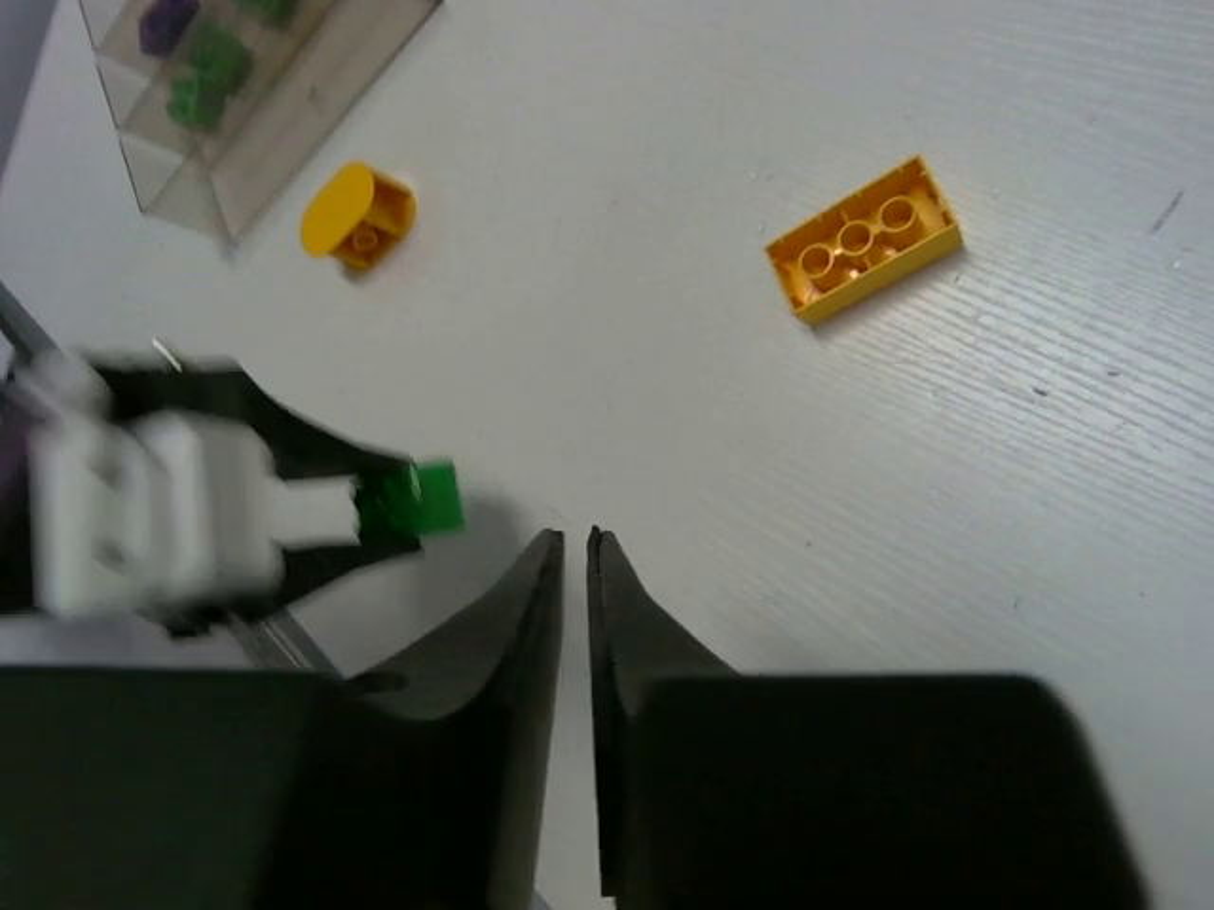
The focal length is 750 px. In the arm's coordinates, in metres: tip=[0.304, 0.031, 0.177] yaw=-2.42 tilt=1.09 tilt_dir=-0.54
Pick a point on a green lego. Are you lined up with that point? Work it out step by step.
Green lego: pixel (410, 501)
Where the gripper would land if lowered vertically: (806, 552)
Gap right in the image: about -0.156 m
Gap up in the image: about 0.020 m
Image right, in the arm's axes = (cos(yaw), sin(yaw)) = (cos(-2.42), sin(-2.42)) = (-0.751, -0.661)
Image up, in the arm's axes = (-sin(yaw), cos(yaw)) = (0.661, -0.751)
Move = gap right * image right + gap up * image up = -0.156 * (-0.751, -0.661) + 0.020 * (0.661, -0.751) = (0.130, 0.088) m
Goal = tip + move = (0.304, 0.031) + (0.130, 0.088) = (0.434, 0.119) m
Length of the move = sqrt(0.130^2 + 0.088^2) = 0.157 m
Lined up (within 0.02 m)? 0.157 >= 0.02, so no
